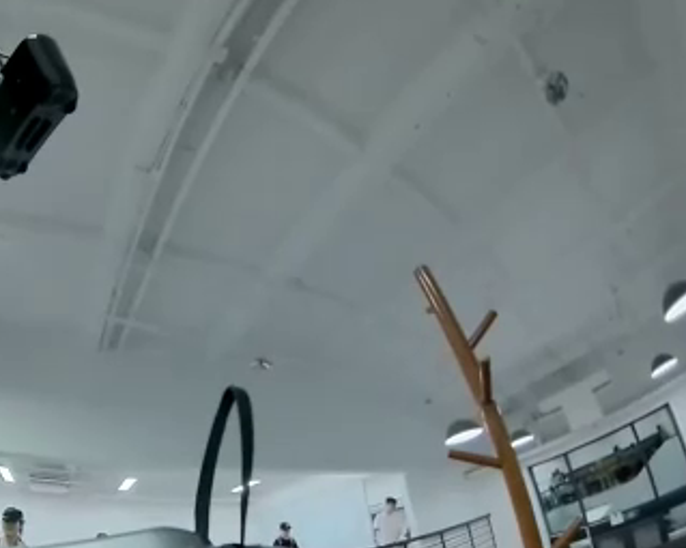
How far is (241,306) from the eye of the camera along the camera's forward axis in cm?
328.2

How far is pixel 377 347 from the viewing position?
4.355 meters

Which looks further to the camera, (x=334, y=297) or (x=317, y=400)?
(x=317, y=400)

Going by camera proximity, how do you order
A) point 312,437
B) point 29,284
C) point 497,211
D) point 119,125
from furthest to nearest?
point 312,437
point 497,211
point 29,284
point 119,125

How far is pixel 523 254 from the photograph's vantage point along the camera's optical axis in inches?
154.76

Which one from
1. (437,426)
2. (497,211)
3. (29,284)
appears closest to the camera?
(29,284)

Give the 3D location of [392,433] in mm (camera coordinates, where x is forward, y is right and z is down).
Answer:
(4785, 879, 2403)

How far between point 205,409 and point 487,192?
144.70 inches

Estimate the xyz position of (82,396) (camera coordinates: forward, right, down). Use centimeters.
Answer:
(244.0, -262.6, 111.0)

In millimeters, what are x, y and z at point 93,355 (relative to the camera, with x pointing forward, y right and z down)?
(2742, -2645, 731)

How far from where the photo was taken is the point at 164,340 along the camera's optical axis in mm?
3212

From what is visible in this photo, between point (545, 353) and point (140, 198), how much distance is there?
6.158 meters

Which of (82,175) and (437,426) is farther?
(437,426)

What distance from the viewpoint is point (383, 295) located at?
379.6cm

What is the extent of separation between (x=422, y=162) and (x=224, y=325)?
2.484 meters

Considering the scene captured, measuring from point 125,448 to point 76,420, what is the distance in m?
0.610

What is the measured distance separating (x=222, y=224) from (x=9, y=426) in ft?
9.517

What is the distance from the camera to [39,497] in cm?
253.4

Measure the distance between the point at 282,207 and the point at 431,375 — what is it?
3652 millimetres

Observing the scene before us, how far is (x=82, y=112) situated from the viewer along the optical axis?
1.632 meters

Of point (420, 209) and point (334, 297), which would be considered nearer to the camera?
point (420, 209)

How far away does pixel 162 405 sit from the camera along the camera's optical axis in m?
2.923

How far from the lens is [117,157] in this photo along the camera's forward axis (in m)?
1.892
